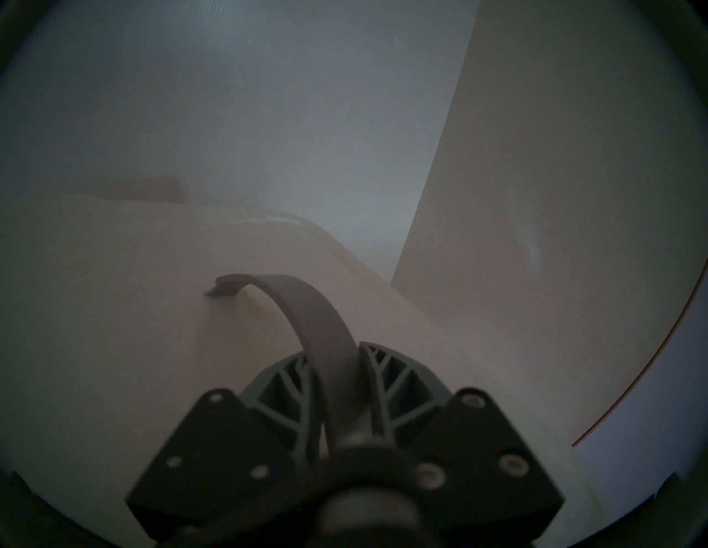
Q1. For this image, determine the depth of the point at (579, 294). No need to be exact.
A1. Roughly 36 centimeters.

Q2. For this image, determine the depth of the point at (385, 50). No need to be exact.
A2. Roughly 40 centimeters.

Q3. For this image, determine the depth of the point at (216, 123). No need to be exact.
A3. Roughly 35 centimeters.

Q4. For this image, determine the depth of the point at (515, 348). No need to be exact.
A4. Roughly 46 centimeters.

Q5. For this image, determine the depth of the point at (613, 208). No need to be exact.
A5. Roughly 31 centimeters.

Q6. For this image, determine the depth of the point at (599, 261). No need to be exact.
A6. Roughly 34 centimeters.

